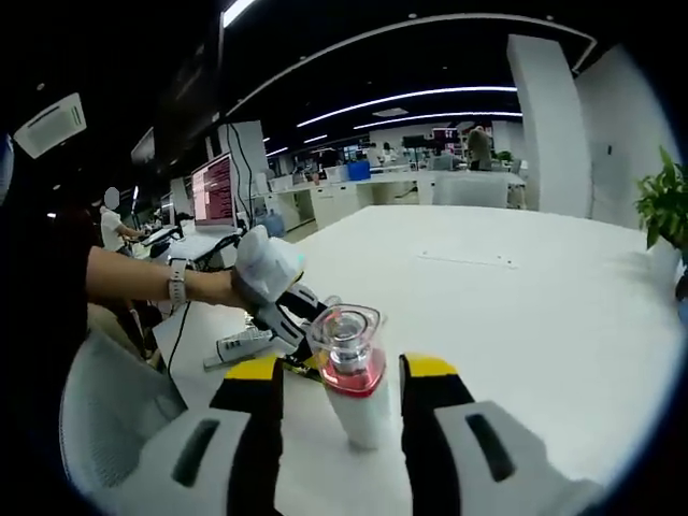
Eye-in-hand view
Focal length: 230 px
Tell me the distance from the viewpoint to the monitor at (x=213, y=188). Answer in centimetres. Its depth is about 62.0 centimetres.
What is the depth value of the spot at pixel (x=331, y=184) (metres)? Estimated at 2.924 metres.
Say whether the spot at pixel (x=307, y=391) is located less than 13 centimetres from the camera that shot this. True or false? False.
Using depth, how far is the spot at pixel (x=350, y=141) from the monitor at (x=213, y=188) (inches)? They're about 210.2 inches apart.
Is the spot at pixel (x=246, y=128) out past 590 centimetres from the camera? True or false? False.
